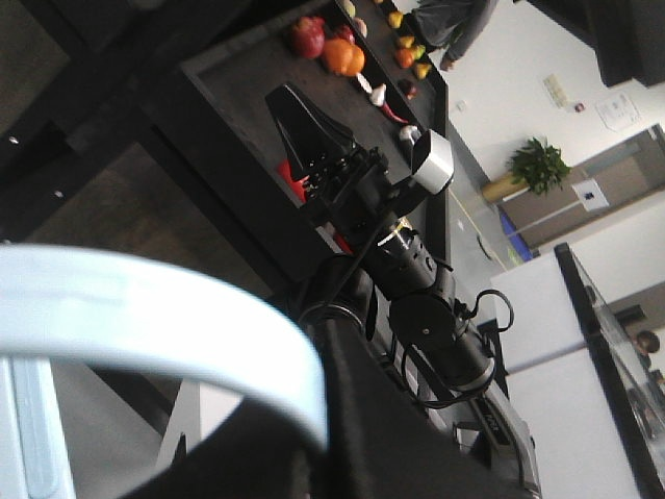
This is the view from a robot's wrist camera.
Is the point at (441, 217) at less than 40 inches from the camera? Answer in JSON.
Answer:
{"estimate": false}
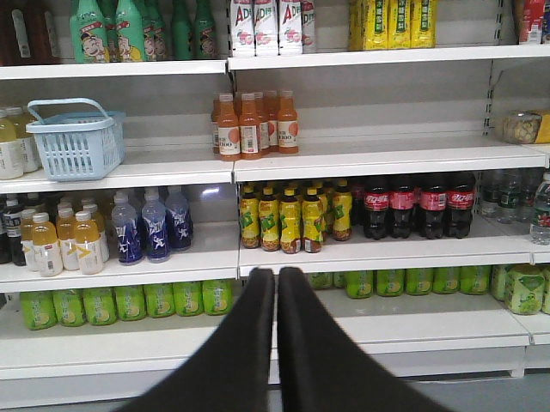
Is the point at (108, 78) at less than 30 inches from the camera? Answer in JSON.
Answer:
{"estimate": false}
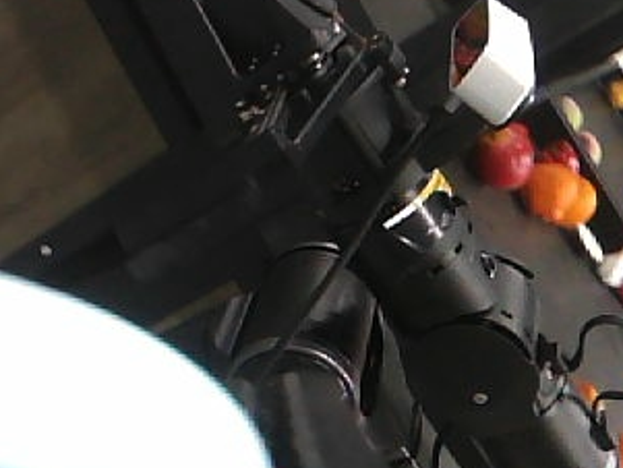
Is the point at (576, 307) at less than 100 inches from the camera? Answer in JSON.
Answer:
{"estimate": true}
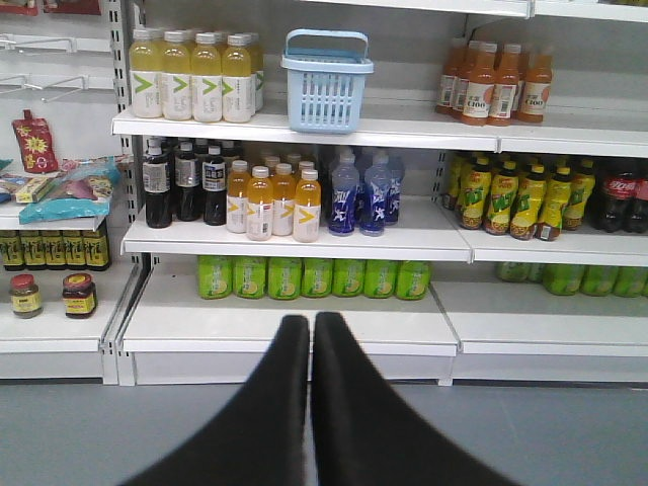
Is the basket at (326, 79) at less than 30 inches from the camera? Answer in JSON.
Answer:
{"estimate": false}
